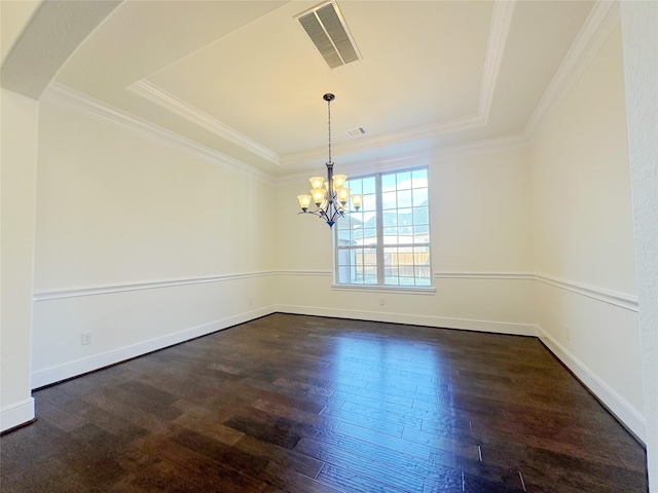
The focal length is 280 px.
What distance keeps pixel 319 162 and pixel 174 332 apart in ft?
10.9

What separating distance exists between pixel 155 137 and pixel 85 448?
124 inches

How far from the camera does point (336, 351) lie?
10.7 feet

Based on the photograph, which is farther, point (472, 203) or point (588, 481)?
point (472, 203)

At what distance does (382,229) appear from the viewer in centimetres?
482

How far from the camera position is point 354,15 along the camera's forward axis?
79.0 inches

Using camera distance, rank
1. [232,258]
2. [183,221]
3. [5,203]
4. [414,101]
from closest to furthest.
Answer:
[5,203], [414,101], [183,221], [232,258]

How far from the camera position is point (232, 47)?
230 cm

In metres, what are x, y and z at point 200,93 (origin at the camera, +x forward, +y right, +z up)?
(2.92, -1.33, 1.59)

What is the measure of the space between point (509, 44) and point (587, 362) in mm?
2633

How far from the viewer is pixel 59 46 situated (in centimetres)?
170

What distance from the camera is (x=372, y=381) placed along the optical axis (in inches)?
98.6

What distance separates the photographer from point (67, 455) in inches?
64.2

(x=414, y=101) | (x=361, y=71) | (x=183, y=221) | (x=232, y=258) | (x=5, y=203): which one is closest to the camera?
(x=5, y=203)

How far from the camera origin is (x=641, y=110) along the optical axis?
582 mm

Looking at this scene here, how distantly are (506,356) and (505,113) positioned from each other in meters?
2.72

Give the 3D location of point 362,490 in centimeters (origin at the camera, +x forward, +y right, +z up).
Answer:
(137, 16, -119)

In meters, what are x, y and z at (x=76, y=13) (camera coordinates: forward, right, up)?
(1.53, -1.38, 1.27)

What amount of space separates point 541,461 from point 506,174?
349cm

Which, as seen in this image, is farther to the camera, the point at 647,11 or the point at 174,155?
the point at 174,155

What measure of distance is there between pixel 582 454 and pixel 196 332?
3966 millimetres

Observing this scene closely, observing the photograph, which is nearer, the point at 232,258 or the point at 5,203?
the point at 5,203

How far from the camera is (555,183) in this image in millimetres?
2896
